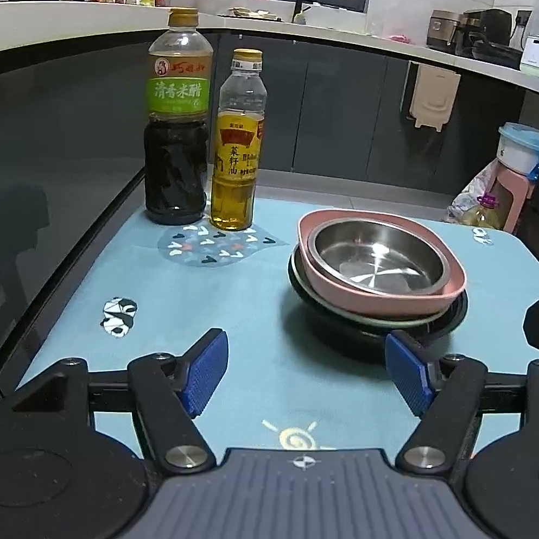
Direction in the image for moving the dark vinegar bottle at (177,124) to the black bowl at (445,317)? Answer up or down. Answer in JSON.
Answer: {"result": "down"}
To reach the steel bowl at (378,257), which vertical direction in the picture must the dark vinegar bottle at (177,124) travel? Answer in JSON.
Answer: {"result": "down"}
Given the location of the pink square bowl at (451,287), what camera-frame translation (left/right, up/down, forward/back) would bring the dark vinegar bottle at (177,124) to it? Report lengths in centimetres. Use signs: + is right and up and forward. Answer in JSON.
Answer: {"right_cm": 26.0, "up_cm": -16.9, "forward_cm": -11.6}
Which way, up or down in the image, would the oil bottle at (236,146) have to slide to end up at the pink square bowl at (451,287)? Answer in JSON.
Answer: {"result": "down"}
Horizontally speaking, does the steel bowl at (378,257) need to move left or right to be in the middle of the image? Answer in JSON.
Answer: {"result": "left"}
